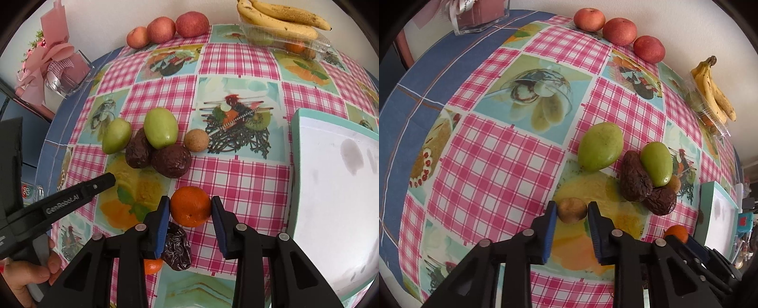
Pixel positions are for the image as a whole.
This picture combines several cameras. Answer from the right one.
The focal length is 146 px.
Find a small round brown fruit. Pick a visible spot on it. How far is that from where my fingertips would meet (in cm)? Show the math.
Where the fingertips would meet: pixel (570, 204), depth ≈ 13.1 cm
Small round brown fruit: pixel (572, 212), depth ≈ 11.7 cm
Forward = object depth − fingertip depth = 11.7 − 13.1 = -1.4 cm
Right of the fingertips ≈ 0.1 cm
Down from the fingertips ≈ 0.3 cm
Straight-line distance = √(forward² + right² + down²) = √((-1.4)² + 0.1² + 0.3²) = 1.4 cm
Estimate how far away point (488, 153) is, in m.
0.12
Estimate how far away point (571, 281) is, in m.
0.11
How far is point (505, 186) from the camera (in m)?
0.12
